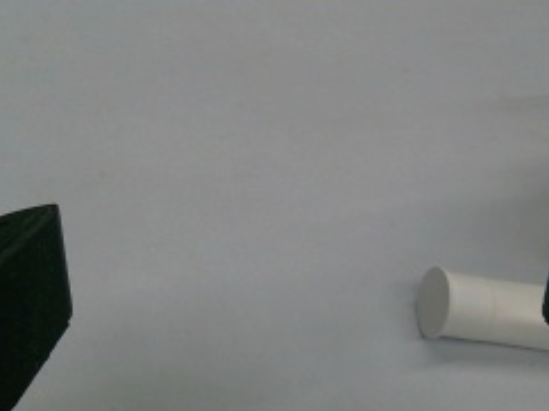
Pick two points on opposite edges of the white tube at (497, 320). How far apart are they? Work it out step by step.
Real span ≈ 2.3 cm
Edge pixels: (495, 342), (501, 283)
Span in the image = sqrt((501 - 495)^2 + (342 - 283)^2) = 59 px
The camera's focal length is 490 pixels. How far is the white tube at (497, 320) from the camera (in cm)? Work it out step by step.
Distance = focal length * real span / span in the image = 490 * 2.3 / 59 = 19.1 cm
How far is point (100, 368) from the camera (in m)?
0.168
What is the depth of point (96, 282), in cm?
19.0
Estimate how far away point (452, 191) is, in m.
0.257
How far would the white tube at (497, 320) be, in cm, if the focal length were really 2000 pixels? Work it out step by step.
Distance = focal length * real span / span in the image = 2000 * 2.3 / 59 = 78.0 cm
